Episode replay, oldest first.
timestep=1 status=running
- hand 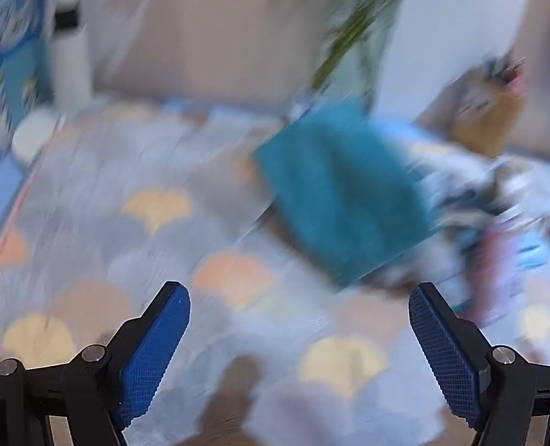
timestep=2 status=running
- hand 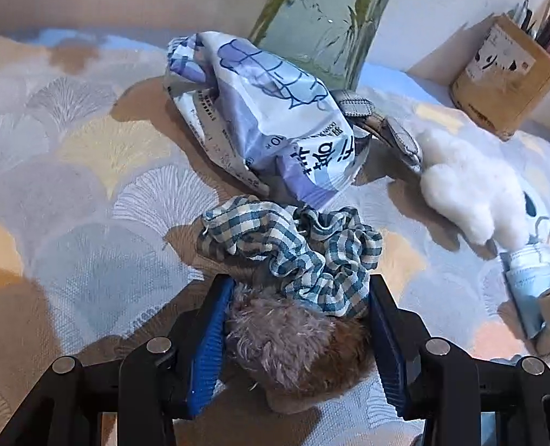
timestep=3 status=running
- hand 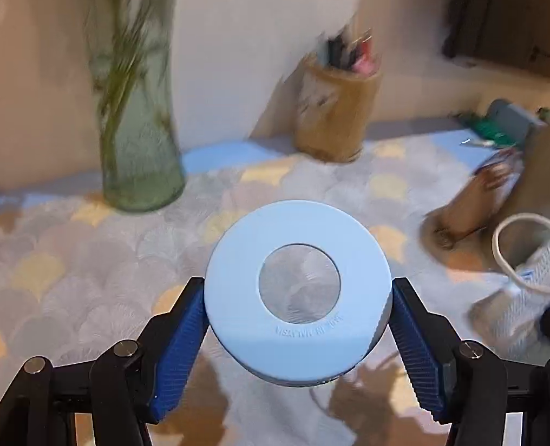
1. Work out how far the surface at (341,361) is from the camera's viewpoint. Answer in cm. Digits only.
10
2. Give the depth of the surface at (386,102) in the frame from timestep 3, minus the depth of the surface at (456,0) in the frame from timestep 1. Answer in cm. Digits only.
18
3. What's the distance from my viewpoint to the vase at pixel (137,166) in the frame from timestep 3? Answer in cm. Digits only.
31
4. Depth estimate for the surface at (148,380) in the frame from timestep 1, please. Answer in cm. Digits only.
8
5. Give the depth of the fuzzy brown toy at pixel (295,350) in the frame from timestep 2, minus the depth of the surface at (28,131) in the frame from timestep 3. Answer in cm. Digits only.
-19
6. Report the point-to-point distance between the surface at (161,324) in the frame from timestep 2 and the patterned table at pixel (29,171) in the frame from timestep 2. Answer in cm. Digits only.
10
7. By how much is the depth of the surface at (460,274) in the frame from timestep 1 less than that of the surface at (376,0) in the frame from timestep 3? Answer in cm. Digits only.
15
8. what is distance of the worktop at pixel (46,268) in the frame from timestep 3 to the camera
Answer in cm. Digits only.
25
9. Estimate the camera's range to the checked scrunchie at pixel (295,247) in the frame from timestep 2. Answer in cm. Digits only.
11
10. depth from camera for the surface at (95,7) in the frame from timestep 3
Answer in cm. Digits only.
19
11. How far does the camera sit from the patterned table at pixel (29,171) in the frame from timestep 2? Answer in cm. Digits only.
13
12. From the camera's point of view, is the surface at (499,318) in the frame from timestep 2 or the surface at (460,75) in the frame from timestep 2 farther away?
surface at (460,75) in the frame from timestep 2
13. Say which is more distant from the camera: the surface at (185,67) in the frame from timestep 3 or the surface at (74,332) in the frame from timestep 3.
surface at (185,67) in the frame from timestep 3
